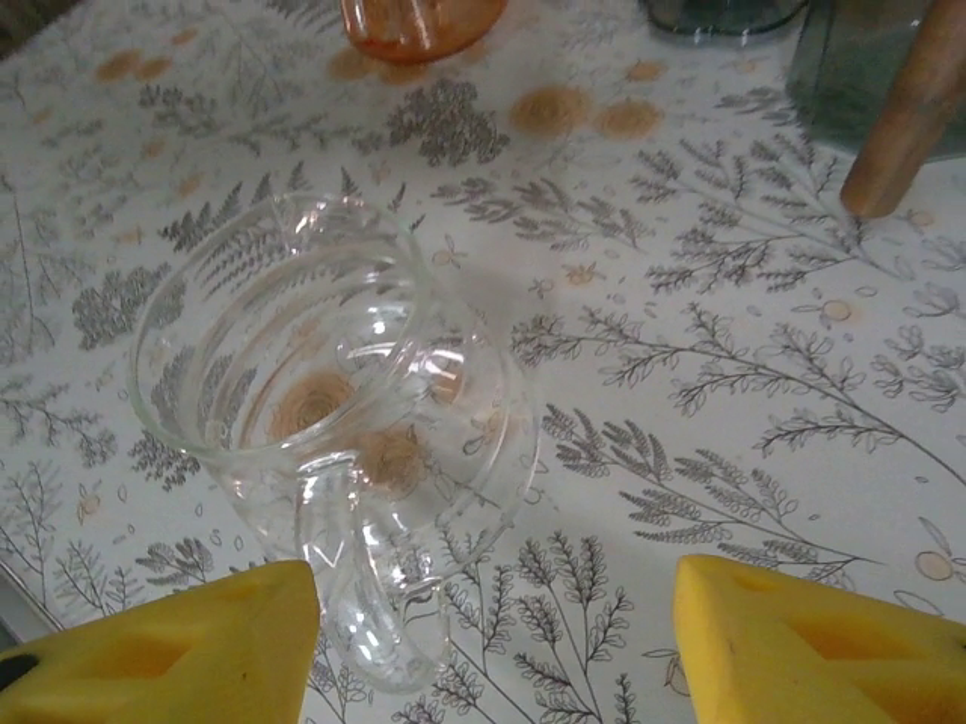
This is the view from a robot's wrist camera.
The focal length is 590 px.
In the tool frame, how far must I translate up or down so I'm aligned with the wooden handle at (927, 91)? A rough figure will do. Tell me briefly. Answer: Shift 0.07 meters up.
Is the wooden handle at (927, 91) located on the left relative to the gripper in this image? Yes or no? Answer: No
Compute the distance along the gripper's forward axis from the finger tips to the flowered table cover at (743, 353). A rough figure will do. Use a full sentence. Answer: Along where the gripper points, the separation between its tips and the flowered table cover at (743, 353) is 0.12 meters.
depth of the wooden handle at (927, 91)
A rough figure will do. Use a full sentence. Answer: The distance between the camera and the wooden handle at (927, 91) comes out to 0.17 meters.
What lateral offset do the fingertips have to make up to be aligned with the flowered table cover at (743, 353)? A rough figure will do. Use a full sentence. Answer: In the left-right direction, the flowered table cover at (743, 353) is displaced from the claw by 0.09 meters to the right.
